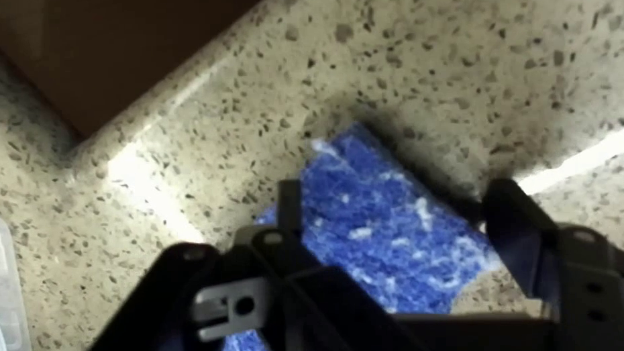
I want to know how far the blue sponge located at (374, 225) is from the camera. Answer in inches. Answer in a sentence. The range from the camera to the blue sponge located at (374, 225) is 6.1 in.
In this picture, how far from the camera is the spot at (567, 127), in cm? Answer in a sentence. The camera is separated from the spot at (567, 127) by 15.4 cm.
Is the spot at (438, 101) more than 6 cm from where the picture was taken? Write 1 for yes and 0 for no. 1
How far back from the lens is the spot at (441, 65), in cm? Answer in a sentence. Measured from the camera, the spot at (441, 65) is 15.1 cm away.
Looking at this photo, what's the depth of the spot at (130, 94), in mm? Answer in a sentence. The camera is separated from the spot at (130, 94) by 283 mm.
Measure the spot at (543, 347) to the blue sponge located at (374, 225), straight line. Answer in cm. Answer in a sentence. The segment joining the spot at (543, 347) and the blue sponge located at (374, 225) has a length of 6.9 cm.
